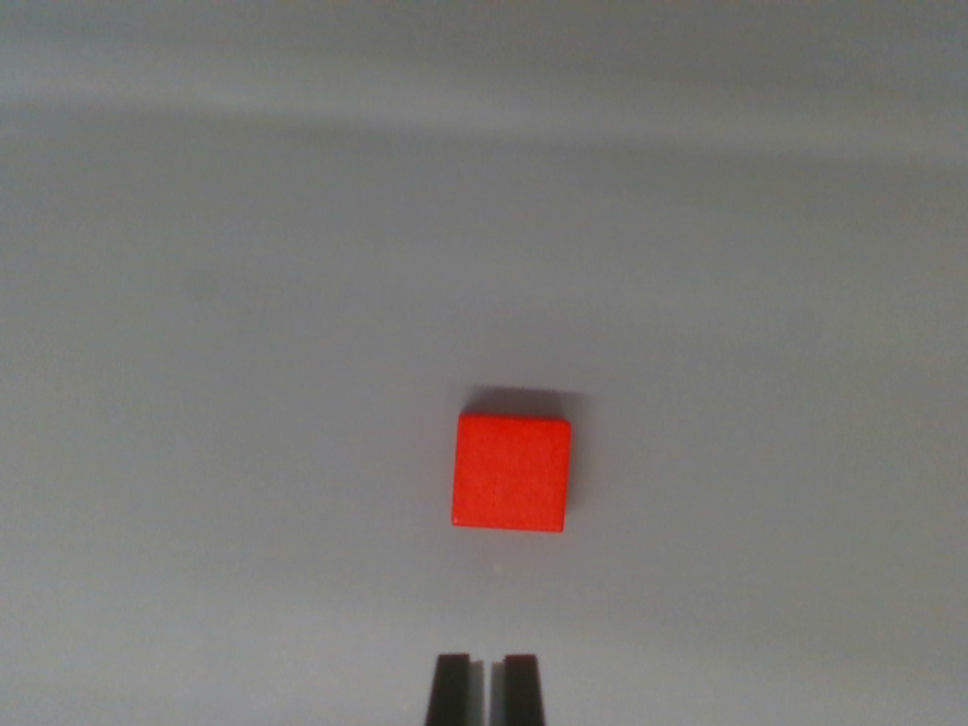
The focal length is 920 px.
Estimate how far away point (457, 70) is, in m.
0.369
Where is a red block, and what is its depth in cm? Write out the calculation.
Location: (511, 457)
Edge pixels: (507, 529), (514, 418)
Size in pixels = sqrt((514 - 507)^2 + (529 - 418)^2) = 111 px
True size: about 4.3 cm
Depth = focal length * true size / size in pixels = 920 * 4.3 / 111 = 35.6 cm
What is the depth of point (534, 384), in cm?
37.8
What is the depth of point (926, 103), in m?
0.372
